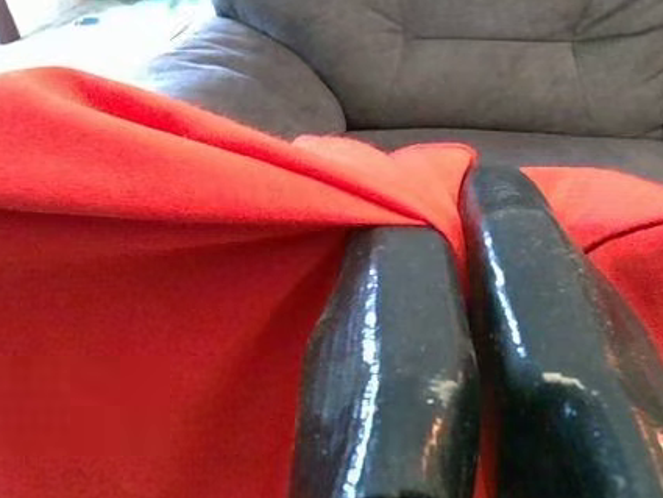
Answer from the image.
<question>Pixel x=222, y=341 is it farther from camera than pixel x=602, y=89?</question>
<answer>No</answer>
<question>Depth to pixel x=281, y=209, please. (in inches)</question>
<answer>~2.9 in</answer>
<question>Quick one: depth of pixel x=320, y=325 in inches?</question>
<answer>~2.5 in</answer>
